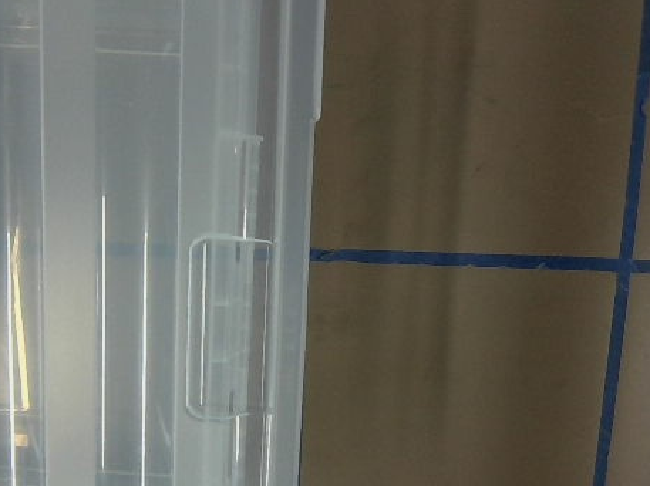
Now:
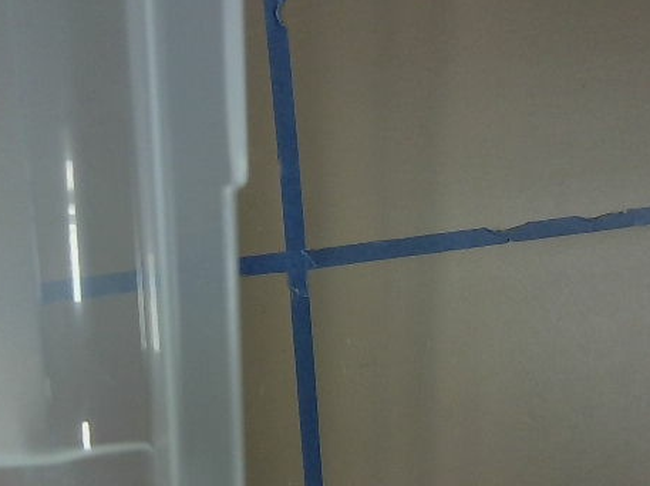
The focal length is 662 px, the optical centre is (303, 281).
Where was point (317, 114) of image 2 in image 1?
out of view
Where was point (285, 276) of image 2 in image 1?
[615, 274]
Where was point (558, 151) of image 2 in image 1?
out of view
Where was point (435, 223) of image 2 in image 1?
out of view
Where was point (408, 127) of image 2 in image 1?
out of view
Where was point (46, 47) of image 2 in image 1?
[501, 114]
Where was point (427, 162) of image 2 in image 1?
out of view
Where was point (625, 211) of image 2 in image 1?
out of view
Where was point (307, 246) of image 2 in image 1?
[634, 257]
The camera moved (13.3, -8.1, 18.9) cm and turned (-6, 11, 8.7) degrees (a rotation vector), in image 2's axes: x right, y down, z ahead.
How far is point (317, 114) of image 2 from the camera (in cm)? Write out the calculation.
Same point in image 1: out of view, so can't triangulate
Depth by eye ~ 30.6 cm
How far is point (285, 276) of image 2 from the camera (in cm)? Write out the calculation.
Same point in image 1: (615, 274)
Lens distortion: small
With the camera's turn undone = (615, 274) rotated by (6, -11, -8.7) degrees = (464, 172)
Disparity in x = 464 - 285 = 179 px
Pixels from centre = 464 - 303 = 161 px
Depth = (focal length * move right - pixels from centre * move ahead) / disparity = (662 * 13.3 - 161 * 18.9) / 179 = (8804.6 - 3042.9) / 179 = 5761.7 / 179 = 32.2 cm
